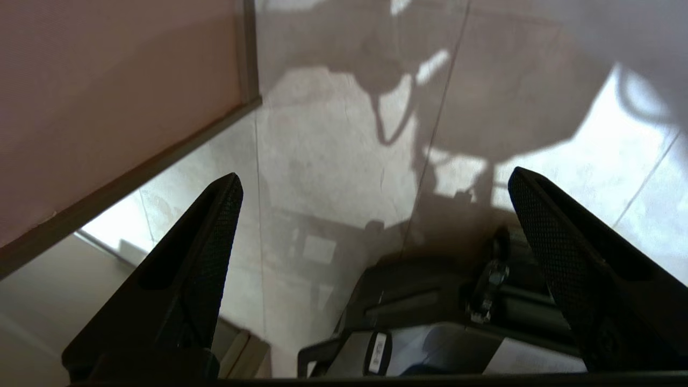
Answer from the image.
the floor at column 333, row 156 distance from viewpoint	62.2 cm
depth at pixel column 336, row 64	53.9 cm
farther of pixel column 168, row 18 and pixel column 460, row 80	pixel column 460, row 80
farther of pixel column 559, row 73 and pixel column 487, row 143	pixel column 487, row 143
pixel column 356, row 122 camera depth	57.7 cm
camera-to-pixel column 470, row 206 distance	59.7 cm
